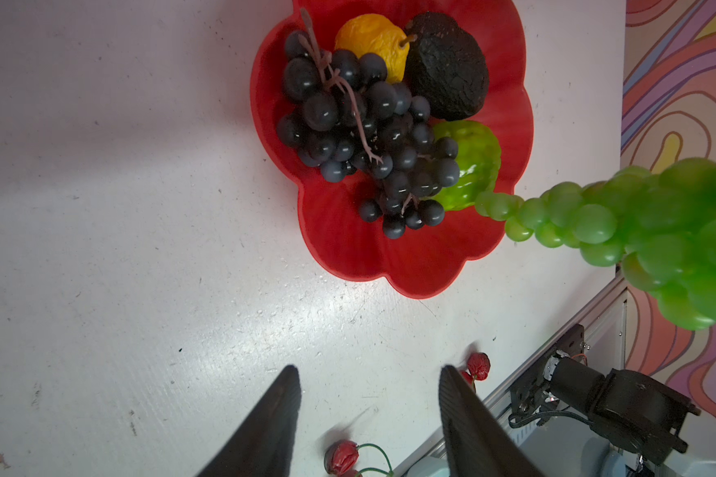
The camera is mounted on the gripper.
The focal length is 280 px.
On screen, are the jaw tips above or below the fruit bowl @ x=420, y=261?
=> Below.
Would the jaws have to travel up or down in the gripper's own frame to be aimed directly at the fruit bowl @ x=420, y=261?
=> Down.
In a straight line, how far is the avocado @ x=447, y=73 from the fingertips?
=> About 8.0 in.
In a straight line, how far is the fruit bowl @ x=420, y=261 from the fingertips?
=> About 6.2 in.
